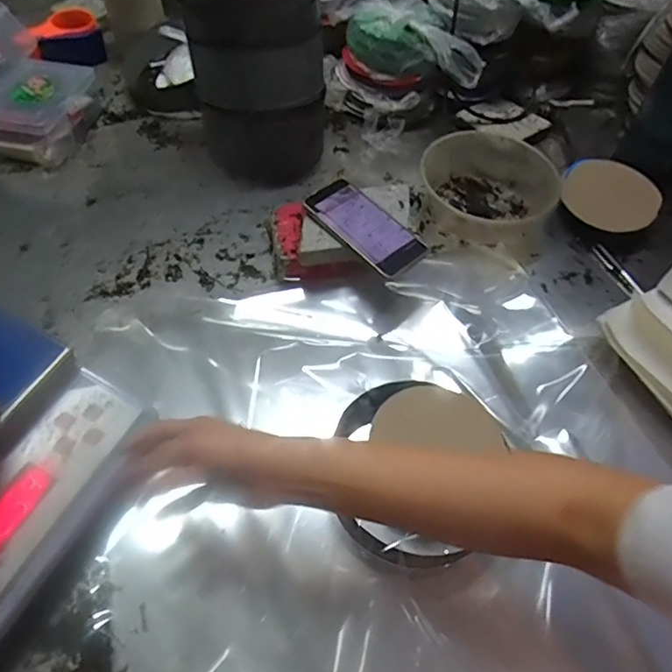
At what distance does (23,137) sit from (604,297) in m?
0.890

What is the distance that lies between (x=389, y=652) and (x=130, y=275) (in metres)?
0.549

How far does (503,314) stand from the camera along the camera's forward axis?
719mm

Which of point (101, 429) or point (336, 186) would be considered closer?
point (101, 429)

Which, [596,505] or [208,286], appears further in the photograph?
[208,286]

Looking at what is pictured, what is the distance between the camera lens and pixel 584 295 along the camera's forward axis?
29.62 inches

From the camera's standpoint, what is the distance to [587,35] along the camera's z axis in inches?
36.79

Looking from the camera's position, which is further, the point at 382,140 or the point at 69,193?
the point at 382,140

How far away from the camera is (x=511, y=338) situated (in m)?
0.695

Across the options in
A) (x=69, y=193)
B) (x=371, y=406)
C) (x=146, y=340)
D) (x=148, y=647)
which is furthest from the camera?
(x=69, y=193)

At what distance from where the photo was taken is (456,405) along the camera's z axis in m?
0.569

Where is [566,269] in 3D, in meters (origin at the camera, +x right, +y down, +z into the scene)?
(0.334, -0.097, 0.777)

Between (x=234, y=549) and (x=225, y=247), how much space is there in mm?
418

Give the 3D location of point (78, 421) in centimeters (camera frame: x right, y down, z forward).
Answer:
(-25.1, 8.4, 52.3)

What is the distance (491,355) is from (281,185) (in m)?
0.426

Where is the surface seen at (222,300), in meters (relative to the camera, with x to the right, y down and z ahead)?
(-0.151, -0.047, 0.711)

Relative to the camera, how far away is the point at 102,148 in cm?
87.6

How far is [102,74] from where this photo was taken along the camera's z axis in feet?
3.272

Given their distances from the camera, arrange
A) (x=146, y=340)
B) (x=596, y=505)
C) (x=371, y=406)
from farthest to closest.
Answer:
(x=146, y=340) > (x=371, y=406) > (x=596, y=505)

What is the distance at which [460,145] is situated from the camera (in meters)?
0.897

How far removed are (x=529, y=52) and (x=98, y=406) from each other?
96.4 cm

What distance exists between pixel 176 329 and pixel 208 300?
5.9 centimetres

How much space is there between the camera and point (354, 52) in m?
0.909
